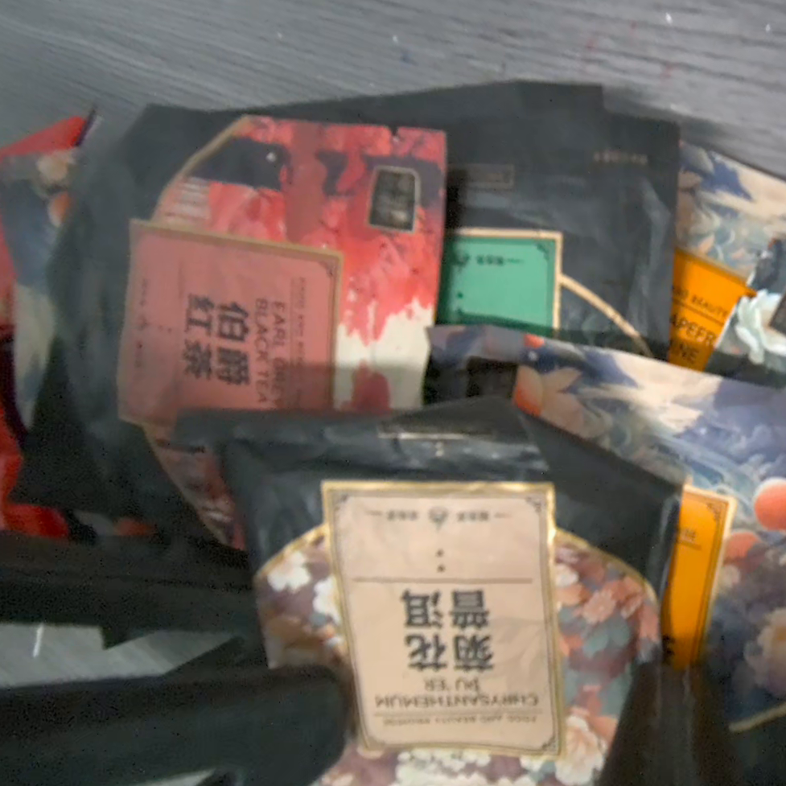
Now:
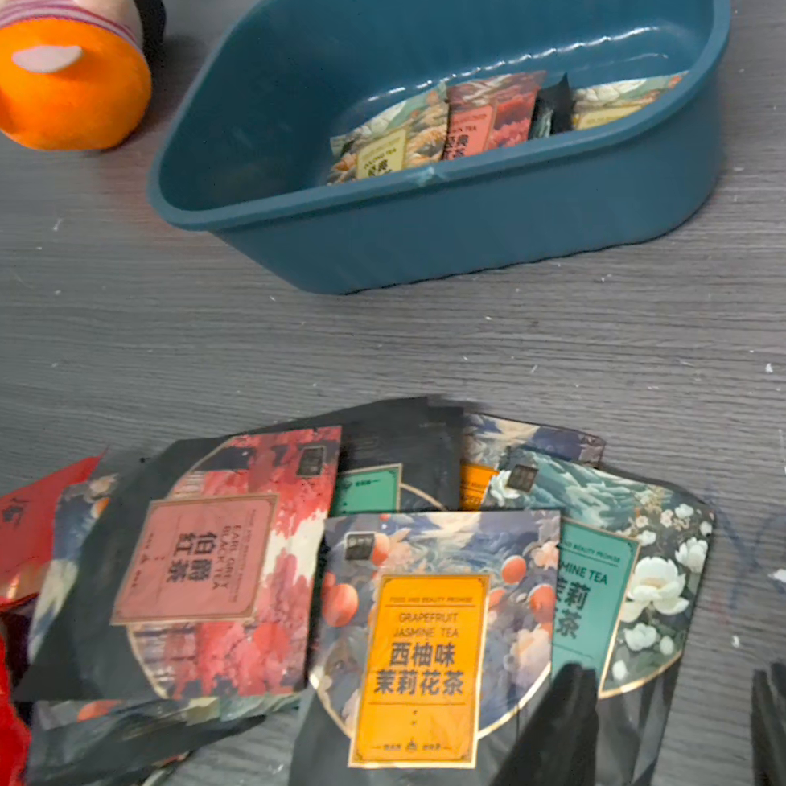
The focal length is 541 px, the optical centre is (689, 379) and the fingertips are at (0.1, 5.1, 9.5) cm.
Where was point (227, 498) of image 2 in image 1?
[252, 244]
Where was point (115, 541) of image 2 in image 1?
[93, 278]
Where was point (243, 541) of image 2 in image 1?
[293, 332]
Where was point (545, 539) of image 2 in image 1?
out of view
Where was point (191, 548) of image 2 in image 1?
[210, 324]
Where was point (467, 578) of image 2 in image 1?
[687, 494]
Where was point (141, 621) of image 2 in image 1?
[162, 426]
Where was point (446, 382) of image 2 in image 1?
[629, 65]
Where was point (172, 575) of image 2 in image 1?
[191, 365]
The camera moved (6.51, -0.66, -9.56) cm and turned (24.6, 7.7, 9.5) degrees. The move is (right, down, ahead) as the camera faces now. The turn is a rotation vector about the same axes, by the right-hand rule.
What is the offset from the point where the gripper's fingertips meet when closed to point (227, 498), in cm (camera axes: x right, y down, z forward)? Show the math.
Same point in image 1: (252, 244)
Lens distortion: small
With the camera's turn undone = (252, 244) rotated by (-24.6, -7.7, -9.5) degrees = (109, 570)
Shift in x = 109 - 227 = -118 px
Pixels from centre = 109 - 689 = -580 px
Depth = (focal length * move right - pixels from centre * move ahead) / shift = (541 * 6.51 - (-580) * (-9.56)) / (-118) = (3521.91 - 5544.8) / (-118) = -2022.89 / (-118) = 17.1 cm
Right of the camera: about -14.6 cm
Down from the camera: about 3.5 cm
Offset = (right, down, depth) - fingertips = (-14.6, 3.5, 17.1) - (0.1, 5.1, 9.5) = (-14.7, -1.6, 7.6) cm
Between the fingers? no
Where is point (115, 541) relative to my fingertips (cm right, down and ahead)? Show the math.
Same point in image 1: (93, 278)
Lens distortion: small
With the camera's turn undone = (93, 278) rotated by (-24.6, -7.7, -9.5) degrees = (-132, 652)
Shift in x = -132 - 115 = -247 px
Pixels from centre = -132 - 689 = -821 px
Depth = (focal length * move right - pixels from centre * move ahead) / shift = (541 * 6.51 - (-821) * (-9.56)) / (-247) = (3521.91 - 7848.76) / (-247) = -4326.85 / (-247) = 17.5 cm
Right of the camera: about -18.6 cm
Down from the camera: about 4.9 cm
Offset = (right, down, depth) - fingertips = (-18.6, 4.9, 17.5) - (0.1, 5.1, 9.5) = (-18.7, -0.2, 8.0) cm
Between the fingers? no
